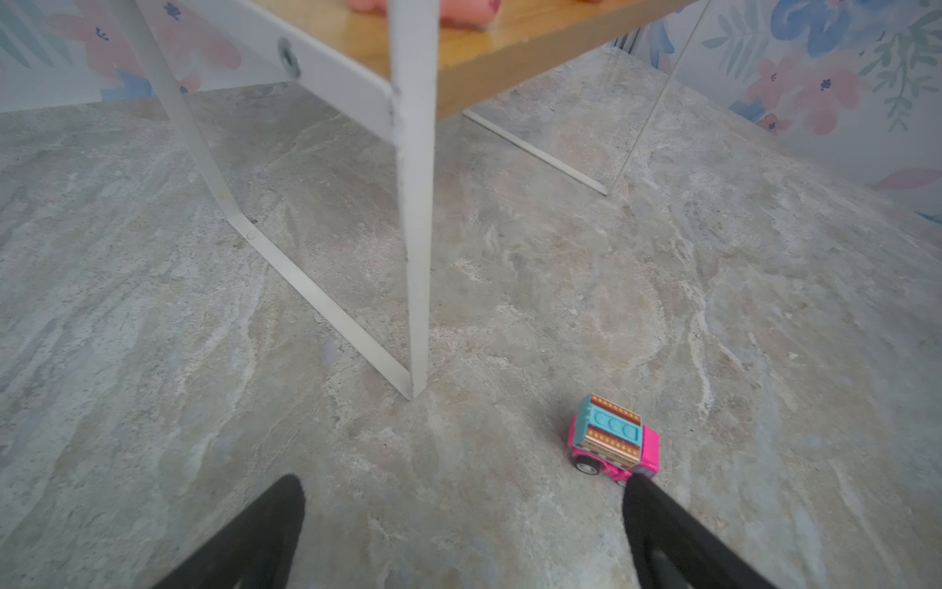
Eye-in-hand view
How far do the fingertips need to slide left or right to match up with the white corner post at column 413, row 66? Use centimeters. Digits only. Use signs: + is right.

-0.9

How much farther forward along the approach axis is the white corner post at column 413, row 66 than the fingertips? Use centimeters. Digits only.

1.6

